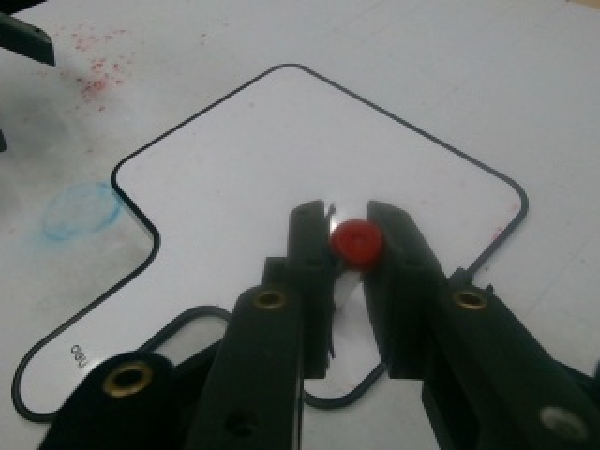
**distance camera point (503,248)
(Unit: centimeters)**
It's 20.3 cm away.

**Which of these two is further from the camera: point (347,34), point (563,270)?**
Looks like point (347,34).

**Camera-to-point (434,284) range in centimeters?**
Depth: 7.7 cm.

**Looking at this photo, what's the depth of point (83,173) in centimeters?**
I'd say 27.0 cm.

**Estimate how far point (83,173) lies from point (563,270) in the physical scene. (Unit: centimeters)**
Straight line: 28.5 cm.

**Roughly how far is point (347,34) from point (544,30) in the actual scene in centimeters?**
My estimate is 15.1 cm.

